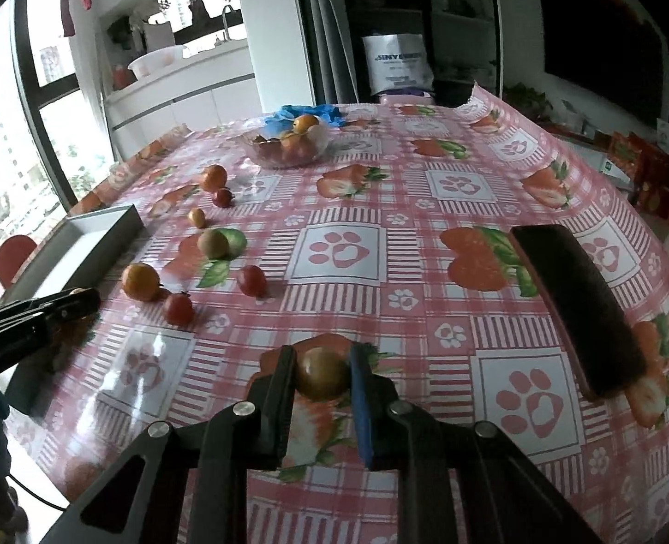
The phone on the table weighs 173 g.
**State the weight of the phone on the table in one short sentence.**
The phone weighs 173 g.

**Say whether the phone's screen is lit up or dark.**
Dark

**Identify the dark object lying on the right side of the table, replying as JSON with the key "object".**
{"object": "phone"}

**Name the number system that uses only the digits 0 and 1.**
Binary

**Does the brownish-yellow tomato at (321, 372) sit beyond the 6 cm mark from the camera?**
yes

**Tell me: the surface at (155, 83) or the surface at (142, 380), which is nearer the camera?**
the surface at (142, 380)

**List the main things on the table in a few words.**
Small tomatoes, phone, bowl, open box

